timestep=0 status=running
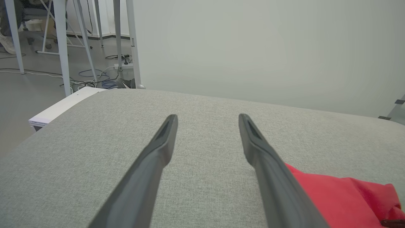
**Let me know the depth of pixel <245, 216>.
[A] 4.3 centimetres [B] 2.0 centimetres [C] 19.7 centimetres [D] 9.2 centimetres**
C

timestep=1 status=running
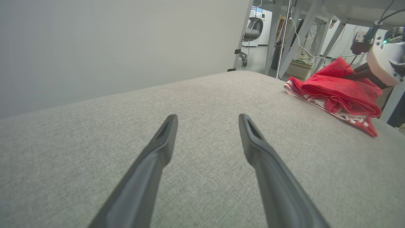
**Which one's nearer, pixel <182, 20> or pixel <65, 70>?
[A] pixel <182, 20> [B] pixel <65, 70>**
B

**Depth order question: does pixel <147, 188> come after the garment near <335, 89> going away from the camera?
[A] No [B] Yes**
A

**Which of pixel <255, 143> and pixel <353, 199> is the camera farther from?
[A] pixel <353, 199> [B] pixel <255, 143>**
A

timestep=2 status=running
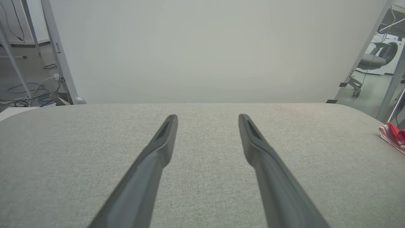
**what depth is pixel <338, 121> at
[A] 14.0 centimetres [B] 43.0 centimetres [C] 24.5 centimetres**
B

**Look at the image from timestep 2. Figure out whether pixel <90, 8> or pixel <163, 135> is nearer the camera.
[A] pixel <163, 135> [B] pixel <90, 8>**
A

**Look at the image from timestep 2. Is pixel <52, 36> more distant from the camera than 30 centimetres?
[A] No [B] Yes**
B

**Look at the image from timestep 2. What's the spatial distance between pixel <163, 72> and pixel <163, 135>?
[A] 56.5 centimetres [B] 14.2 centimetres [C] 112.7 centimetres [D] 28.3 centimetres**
A

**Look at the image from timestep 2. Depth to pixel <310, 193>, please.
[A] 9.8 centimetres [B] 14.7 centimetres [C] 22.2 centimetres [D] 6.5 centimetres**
C

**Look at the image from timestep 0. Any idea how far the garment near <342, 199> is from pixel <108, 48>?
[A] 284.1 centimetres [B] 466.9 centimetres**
A

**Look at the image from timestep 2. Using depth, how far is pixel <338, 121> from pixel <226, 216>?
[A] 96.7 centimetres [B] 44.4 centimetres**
B

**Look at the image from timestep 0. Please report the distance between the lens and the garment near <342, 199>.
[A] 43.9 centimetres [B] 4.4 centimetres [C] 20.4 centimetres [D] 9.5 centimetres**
C

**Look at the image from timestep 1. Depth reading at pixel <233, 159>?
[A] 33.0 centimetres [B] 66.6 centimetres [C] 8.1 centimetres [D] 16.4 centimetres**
D

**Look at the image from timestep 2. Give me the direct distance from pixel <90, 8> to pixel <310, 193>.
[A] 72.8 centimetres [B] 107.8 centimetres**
A

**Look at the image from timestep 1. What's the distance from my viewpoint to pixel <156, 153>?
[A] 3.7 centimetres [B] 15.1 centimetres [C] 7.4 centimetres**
C

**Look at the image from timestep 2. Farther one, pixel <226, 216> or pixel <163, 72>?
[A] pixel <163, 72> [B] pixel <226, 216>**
A

